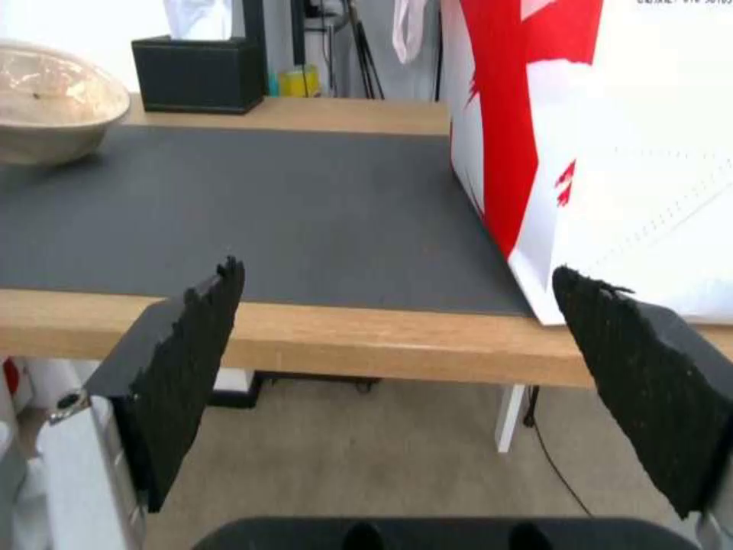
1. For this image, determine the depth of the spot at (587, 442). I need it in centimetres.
Around 123.9 cm.
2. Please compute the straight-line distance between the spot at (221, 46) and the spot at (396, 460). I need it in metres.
Around 0.995 m.
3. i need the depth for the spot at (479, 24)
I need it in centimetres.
Around 26.6 cm.
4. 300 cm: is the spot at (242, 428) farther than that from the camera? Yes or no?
No.
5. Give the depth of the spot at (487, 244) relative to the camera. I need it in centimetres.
Around 34.6 cm.
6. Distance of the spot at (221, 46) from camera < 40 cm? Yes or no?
No.
